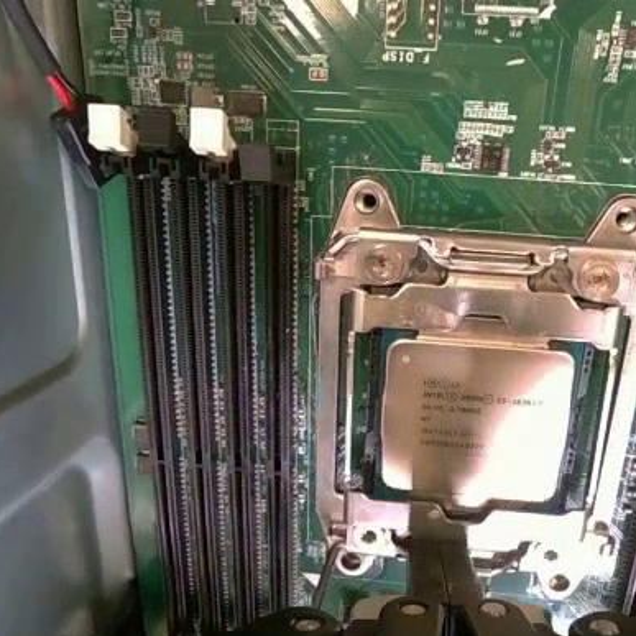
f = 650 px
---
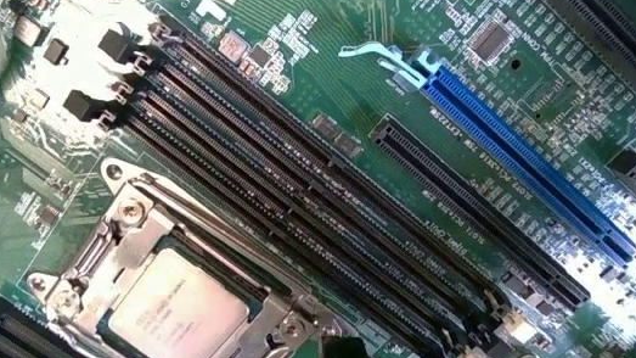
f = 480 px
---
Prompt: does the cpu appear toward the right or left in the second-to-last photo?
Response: Right.

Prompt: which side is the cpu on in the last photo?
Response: Left.

